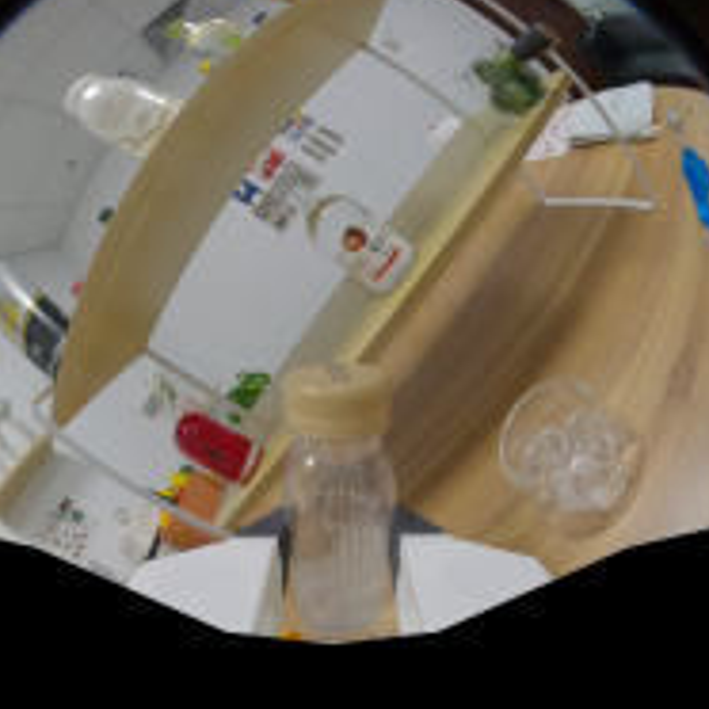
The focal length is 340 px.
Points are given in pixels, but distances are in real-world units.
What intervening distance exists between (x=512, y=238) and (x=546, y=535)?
386 mm

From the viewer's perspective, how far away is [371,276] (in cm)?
19.8

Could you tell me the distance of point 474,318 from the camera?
1.319 feet

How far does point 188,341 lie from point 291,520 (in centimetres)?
219.3

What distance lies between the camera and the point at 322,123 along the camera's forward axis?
65.23 inches

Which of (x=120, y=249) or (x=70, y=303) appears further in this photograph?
(x=70, y=303)

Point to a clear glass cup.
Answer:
(569, 451)

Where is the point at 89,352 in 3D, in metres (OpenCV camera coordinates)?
(-0.199, 0.000, 0.193)

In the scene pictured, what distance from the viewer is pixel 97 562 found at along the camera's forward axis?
567mm

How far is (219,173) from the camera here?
238mm

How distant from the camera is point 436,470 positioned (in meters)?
0.310

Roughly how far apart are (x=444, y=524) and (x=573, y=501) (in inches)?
5.76

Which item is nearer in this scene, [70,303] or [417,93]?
[70,303]

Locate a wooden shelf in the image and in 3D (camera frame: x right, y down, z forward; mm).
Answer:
(211, 165), at (-109, -147, 211)

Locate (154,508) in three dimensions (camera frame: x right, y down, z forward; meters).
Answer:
(-0.527, 0.422, 0.704)

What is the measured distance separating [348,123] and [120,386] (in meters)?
1.933

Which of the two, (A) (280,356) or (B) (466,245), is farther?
(A) (280,356)

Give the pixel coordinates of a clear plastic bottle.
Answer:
[341,516]

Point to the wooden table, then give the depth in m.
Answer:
(554, 325), 0.274 m

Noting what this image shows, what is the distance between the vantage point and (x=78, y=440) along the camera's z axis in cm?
85.2

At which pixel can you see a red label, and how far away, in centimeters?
(364, 242), 18.6 centimeters

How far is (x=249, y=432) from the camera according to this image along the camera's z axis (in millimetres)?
343

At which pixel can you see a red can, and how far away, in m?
[219, 444], 0.226 m
